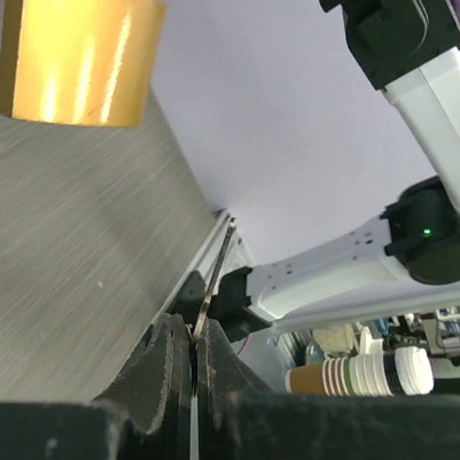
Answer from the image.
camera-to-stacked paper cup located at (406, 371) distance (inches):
33
